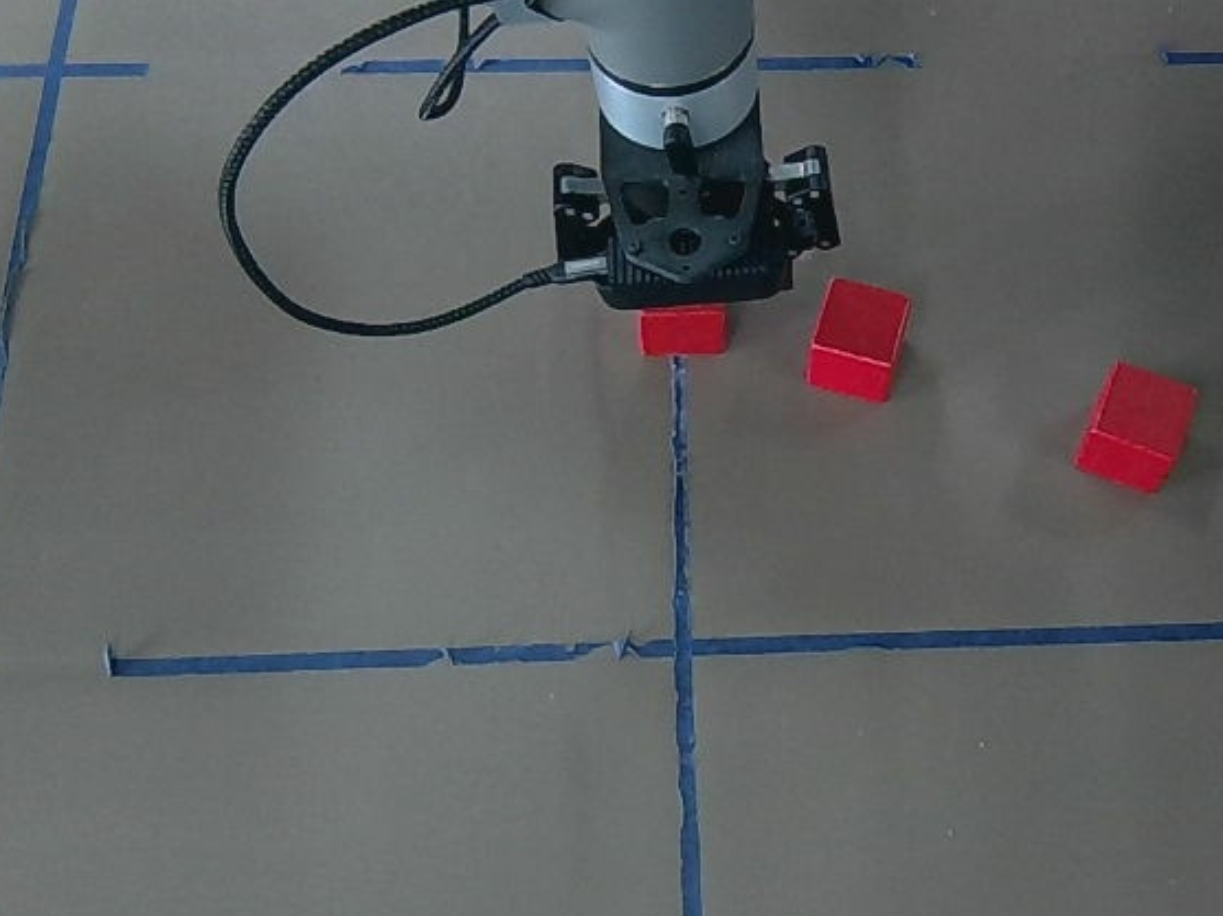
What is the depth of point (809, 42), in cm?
100.9
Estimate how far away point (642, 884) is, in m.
0.78
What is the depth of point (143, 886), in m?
0.77
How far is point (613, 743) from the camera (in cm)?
81.3
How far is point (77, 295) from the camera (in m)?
0.91
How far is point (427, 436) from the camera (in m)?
0.88
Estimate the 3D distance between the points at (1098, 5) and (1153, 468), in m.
0.36
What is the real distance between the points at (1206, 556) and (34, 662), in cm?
65.1
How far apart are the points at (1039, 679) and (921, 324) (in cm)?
22.7
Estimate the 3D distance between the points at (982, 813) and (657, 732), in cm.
17.9
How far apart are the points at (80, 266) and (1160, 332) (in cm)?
65.7
